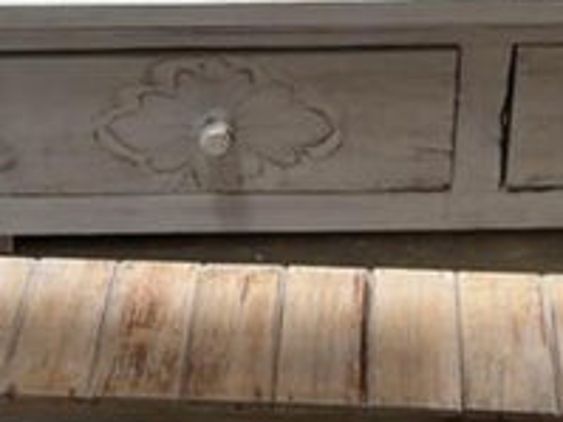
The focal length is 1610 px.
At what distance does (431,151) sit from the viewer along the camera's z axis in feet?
3.89

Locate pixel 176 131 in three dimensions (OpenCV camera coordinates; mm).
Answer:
(-76, -57, 1167)

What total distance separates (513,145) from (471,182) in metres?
0.04

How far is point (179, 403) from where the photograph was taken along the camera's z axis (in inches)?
72.5

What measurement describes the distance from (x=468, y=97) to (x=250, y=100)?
16cm

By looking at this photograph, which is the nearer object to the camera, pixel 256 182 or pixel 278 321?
pixel 256 182

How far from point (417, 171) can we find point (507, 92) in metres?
0.09

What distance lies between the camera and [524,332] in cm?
196

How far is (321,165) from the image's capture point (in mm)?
1188

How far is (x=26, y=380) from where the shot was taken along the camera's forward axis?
1.86 meters

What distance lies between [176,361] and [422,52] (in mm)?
838

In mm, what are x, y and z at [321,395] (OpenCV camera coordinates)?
(45, 210, 1840)

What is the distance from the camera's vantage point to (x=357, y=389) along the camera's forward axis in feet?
6.04

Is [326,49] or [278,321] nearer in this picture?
[326,49]

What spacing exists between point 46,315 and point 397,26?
97cm

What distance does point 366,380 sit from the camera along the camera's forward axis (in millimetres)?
1858

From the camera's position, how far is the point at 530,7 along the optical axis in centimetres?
110

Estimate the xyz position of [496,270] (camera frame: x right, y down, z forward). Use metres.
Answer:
(0.33, 0.09, 2.45)

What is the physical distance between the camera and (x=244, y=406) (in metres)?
1.84

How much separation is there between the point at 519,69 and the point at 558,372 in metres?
0.81
